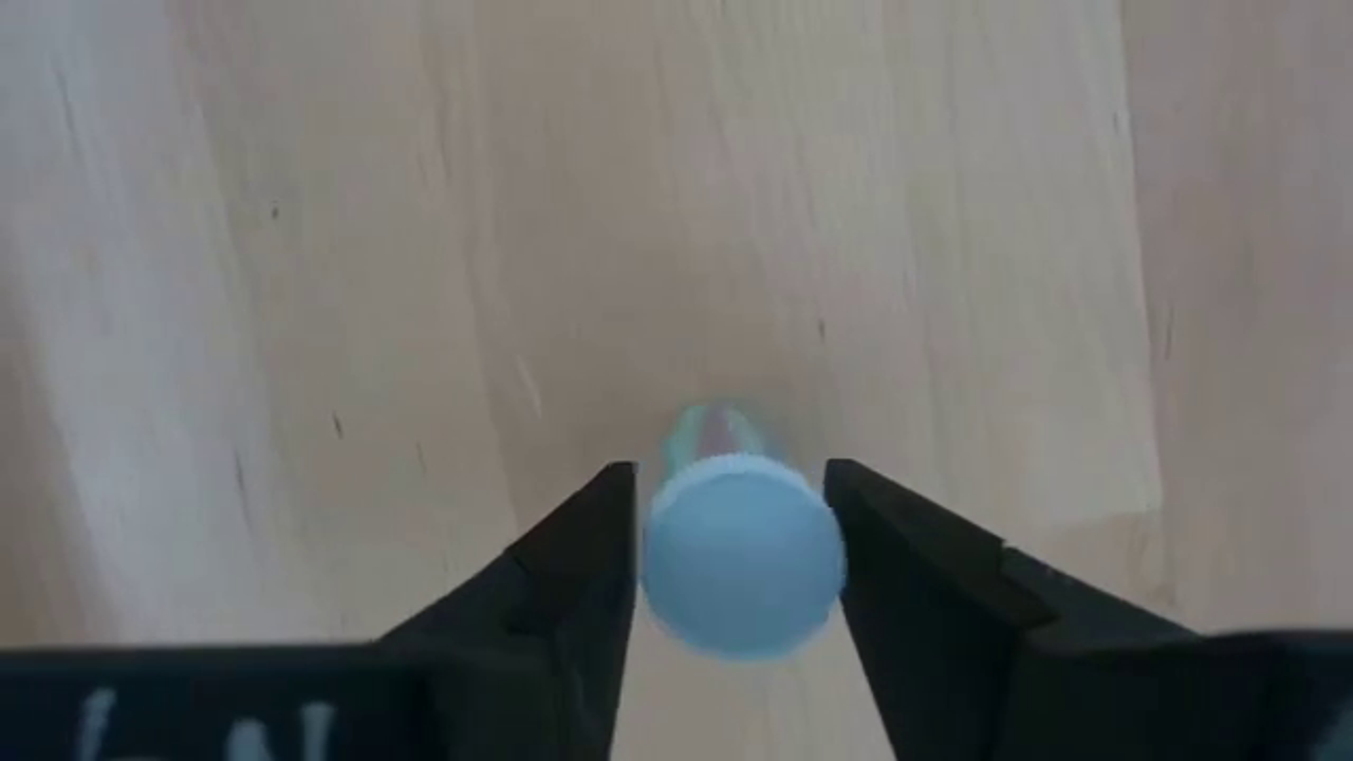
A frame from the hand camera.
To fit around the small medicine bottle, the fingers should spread three centimetres.
